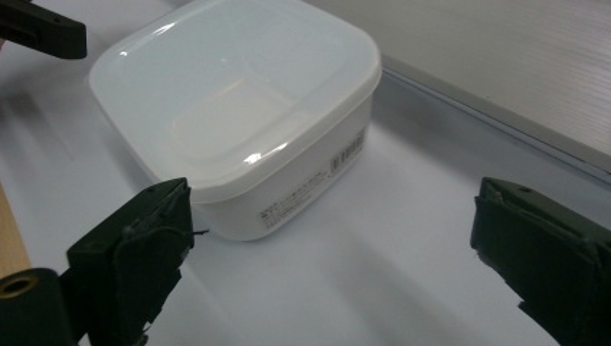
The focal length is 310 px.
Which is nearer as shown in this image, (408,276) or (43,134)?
(408,276)

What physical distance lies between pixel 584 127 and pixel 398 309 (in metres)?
0.133

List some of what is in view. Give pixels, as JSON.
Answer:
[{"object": "container", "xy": [238, 114]}]

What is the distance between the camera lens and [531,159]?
170 mm

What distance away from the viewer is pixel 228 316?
0.147 metres

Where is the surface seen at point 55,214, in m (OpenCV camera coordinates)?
(-0.154, 0.026, 0.191)

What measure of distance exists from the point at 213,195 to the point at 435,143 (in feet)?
0.434

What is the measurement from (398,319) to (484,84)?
141 mm

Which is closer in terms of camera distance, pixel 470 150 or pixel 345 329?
pixel 345 329

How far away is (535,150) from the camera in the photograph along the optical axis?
6.78 inches

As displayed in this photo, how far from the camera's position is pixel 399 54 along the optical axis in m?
0.208

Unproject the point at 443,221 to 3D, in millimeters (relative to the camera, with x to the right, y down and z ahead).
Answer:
(70, 25, 158)

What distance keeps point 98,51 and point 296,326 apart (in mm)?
299

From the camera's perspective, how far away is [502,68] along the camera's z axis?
188 mm

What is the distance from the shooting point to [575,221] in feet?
0.215

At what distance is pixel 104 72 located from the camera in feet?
0.503

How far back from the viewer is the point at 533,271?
0.228 ft

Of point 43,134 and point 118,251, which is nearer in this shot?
point 118,251
